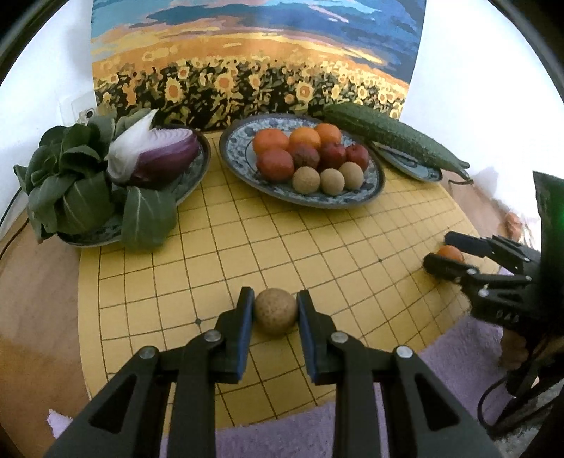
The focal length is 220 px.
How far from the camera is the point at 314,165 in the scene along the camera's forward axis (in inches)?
7.12

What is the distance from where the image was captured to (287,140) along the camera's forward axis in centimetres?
18.8

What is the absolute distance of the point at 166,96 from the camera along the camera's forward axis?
0.631 feet

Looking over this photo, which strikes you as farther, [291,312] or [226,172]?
[226,172]

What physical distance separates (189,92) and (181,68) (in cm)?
3.4

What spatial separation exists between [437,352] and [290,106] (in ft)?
1.06

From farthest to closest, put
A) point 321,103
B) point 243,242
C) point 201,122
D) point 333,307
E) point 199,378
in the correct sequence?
point 321,103, point 201,122, point 243,242, point 333,307, point 199,378

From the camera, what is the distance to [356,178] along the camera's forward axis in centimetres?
18.2

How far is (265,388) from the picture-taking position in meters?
0.10

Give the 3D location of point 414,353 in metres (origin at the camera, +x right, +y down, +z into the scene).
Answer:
(0.054, 0.043, 0.061)

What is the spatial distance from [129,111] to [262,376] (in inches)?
11.72

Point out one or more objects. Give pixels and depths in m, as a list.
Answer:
- red cabbage (159,152): 0.122 m
- tan round fruit (275,312): 0.103 m
- yellow grid board (247,247): 0.151 m
- blue patterned fruit plate (247,180): 0.163 m

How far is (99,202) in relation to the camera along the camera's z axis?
4.04 inches

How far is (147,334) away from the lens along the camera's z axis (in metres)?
0.10

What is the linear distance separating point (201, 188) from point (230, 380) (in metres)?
0.16

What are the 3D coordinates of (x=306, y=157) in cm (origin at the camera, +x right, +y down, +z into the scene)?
(2.9, -7.2, 17.6)

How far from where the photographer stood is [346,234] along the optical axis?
0.17m

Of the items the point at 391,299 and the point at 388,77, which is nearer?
the point at 391,299
